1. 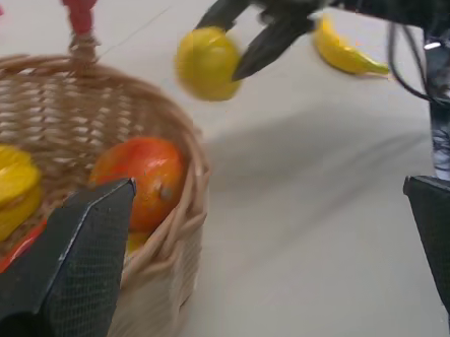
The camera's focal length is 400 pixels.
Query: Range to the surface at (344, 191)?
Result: About 35 cm.
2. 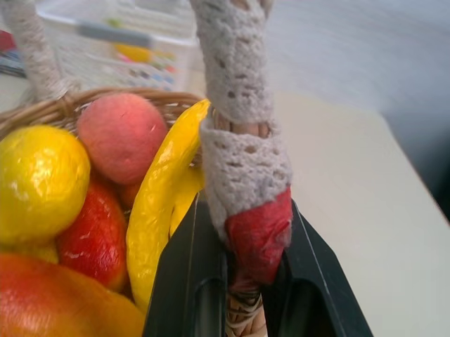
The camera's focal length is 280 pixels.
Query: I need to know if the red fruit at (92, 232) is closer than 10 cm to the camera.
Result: No
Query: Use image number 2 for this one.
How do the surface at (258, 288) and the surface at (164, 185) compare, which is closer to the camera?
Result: The nearer one is the surface at (258, 288).
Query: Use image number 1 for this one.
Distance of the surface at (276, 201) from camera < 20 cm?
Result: No
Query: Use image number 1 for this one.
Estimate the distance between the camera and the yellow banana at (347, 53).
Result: The depth is 52 cm.
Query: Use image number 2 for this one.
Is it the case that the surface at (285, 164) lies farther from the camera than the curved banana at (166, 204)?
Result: No
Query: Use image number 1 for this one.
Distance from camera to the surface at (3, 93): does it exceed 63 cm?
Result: No
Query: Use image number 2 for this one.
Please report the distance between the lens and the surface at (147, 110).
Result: Looks like 19 cm.
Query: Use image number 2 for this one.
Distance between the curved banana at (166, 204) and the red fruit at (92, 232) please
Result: I'd say 5 cm.
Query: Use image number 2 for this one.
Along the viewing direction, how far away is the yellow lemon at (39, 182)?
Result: It's 14 cm away.
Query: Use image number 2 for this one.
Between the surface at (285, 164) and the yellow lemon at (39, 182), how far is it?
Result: It comes to 14 cm.
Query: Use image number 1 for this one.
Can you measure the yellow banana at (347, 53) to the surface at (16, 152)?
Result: 42 cm or so.
